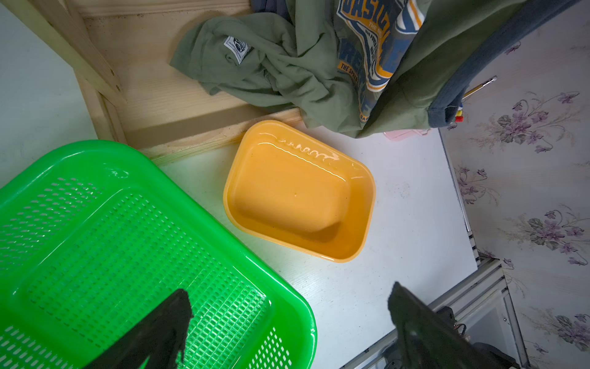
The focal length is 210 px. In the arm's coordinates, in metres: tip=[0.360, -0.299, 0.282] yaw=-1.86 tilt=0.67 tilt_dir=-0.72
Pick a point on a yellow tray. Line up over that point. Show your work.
Yellow tray: pixel (300, 191)
Going straight down, the gripper lands at: (248, 244)
Offset right in the image ≈ 0.104 m
Offset up in the image ≈ 0.073 m
Image right, in the arm's axes = (cos(yaw), sin(yaw)) = (cos(-1.86), sin(-1.86)) = (-0.285, -0.958)
Image up, in the arm's axes = (-sin(yaw), cos(yaw)) = (0.958, -0.285)
Move = offset right × image right + offset up × image up = 0.104 × (-0.285, -0.958) + 0.073 × (0.958, -0.285) = (0.040, -0.120) m
Target = tip + move = (0.360, -0.299) + (0.040, -0.120) = (0.400, -0.419) m
Length of the move = √(0.040² + (-0.120)²) = 0.126 m
Already lined up (within 0.02 m)? 0.126 ≥ 0.02, so no
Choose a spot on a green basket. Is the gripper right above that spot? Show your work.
Green basket: pixel (107, 239)
Going straight down, the gripper lands at: (248, 244)
Offset right in the image ≈ -0.182 m
Offset up in the image ≈ 0.003 m
Image right, in the arm's axes = (cos(yaw), sin(yaw)) = (cos(-1.86), sin(-1.86)) = (-0.285, -0.958)
Image up, in the arm's axes = (-sin(yaw), cos(yaw)) = (0.958, -0.285)
Move = offset right × image right + offset up × image up = -0.182 × (-0.285, -0.958) + 0.003 × (0.958, -0.285) = (0.055, 0.174) m
Target = tip + move = (0.360, -0.299) + (0.055, 0.174) = (0.415, -0.125) m
Length of the move = √(0.055² + 0.174²) = 0.182 m
Lined up (within 0.02 m)? 0.182 ≥ 0.02, so no
